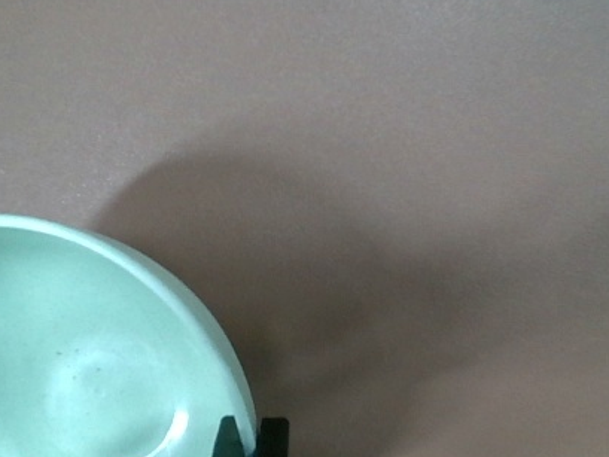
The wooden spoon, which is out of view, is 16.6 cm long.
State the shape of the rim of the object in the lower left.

The rim is curved and looks round, though only part of it is in view.

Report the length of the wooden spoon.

The wooden spoon is 16.6 cm long.

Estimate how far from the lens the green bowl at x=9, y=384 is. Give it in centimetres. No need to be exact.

18cm

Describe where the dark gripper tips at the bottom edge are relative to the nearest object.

The dark gripper tips are at the rim of the pale green bowl, one inside it and one just outside.

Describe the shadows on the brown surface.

The shadows are soft-edged and spread up and to the right across the surface.

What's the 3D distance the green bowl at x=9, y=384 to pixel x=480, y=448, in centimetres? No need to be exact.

16cm

